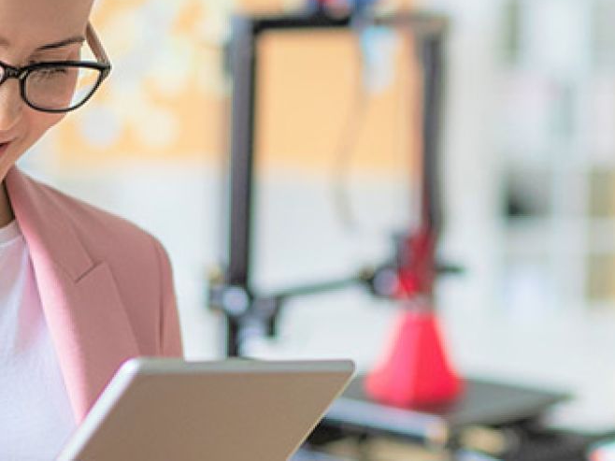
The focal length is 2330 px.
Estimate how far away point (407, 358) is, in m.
3.20
